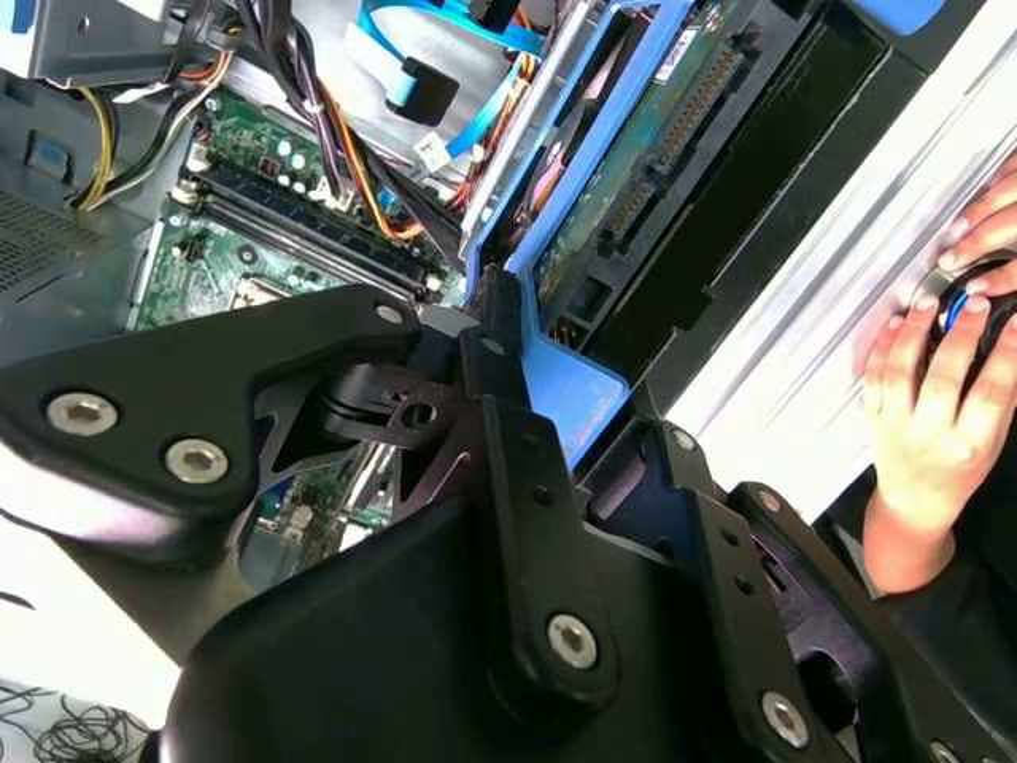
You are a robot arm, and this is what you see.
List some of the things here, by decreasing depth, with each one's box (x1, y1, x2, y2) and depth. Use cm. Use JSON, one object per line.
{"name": "green motherboard", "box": [135, 202, 346, 329], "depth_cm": 38.3}
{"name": "green motherboard", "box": [188, 91, 466, 305], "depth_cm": 34.6}
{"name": "black cable", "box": [105, 87, 202, 194], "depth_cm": 33.3}
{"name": "black cable", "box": [235, 0, 462, 270], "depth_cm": 27.1}
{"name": "black cable", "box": [162, 0, 211, 84], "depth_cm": 26.8}
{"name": "green motherboard", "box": [536, 0, 739, 305], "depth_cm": 13.5}

